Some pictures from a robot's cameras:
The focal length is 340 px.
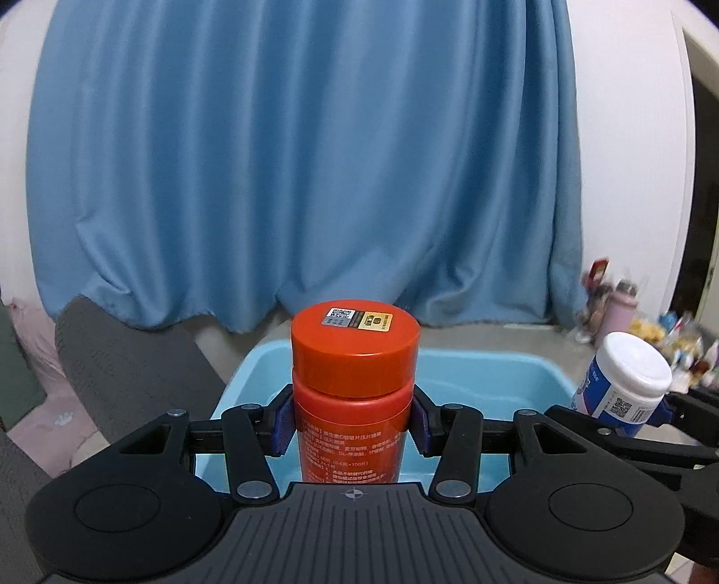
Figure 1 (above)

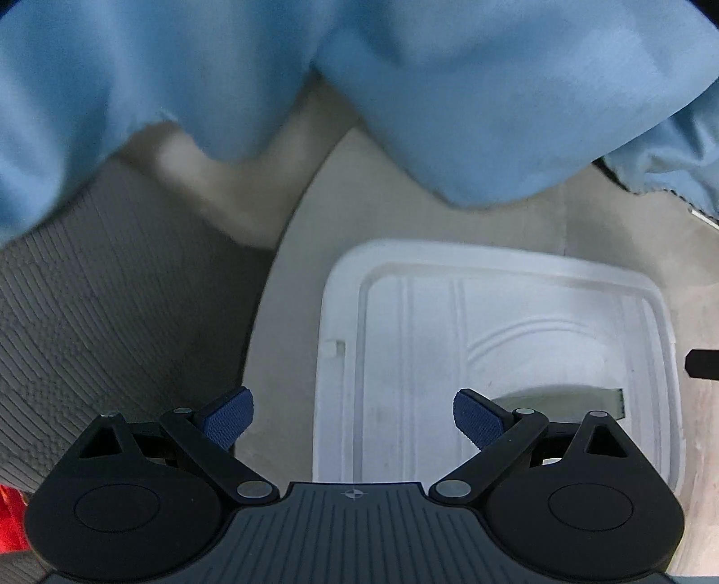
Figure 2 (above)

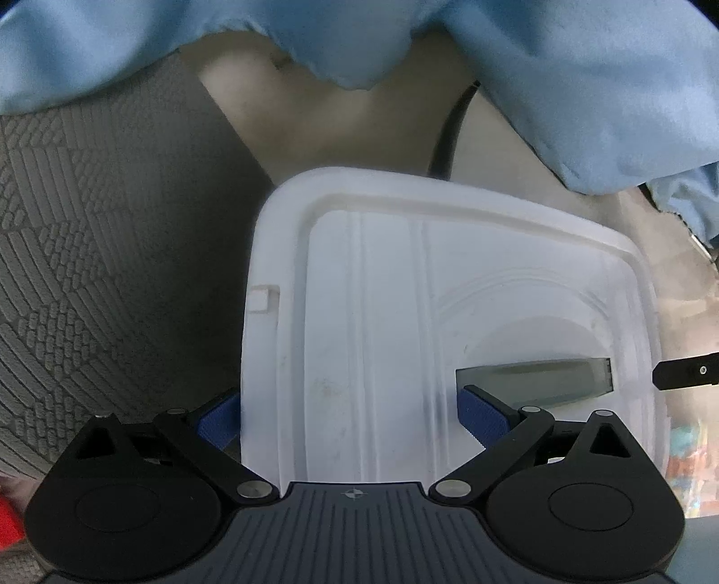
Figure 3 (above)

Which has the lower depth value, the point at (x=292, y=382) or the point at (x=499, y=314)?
The point at (x=292, y=382)
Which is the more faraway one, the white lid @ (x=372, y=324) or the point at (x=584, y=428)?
The white lid @ (x=372, y=324)
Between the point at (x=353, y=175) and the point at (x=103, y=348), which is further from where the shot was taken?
The point at (x=103, y=348)
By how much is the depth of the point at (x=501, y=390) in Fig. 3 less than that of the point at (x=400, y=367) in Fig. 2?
0.058m
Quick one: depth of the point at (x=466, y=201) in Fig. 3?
Approx. 0.155m
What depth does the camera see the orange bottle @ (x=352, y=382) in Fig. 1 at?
Approx. 0.099m
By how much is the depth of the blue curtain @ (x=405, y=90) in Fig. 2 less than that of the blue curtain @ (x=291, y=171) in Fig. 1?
0.490m
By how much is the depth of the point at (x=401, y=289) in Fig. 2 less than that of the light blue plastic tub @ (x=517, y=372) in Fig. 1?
0.099m
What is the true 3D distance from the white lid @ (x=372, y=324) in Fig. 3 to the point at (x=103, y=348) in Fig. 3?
Approx. 0.230m
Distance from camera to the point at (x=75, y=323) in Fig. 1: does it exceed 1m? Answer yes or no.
No
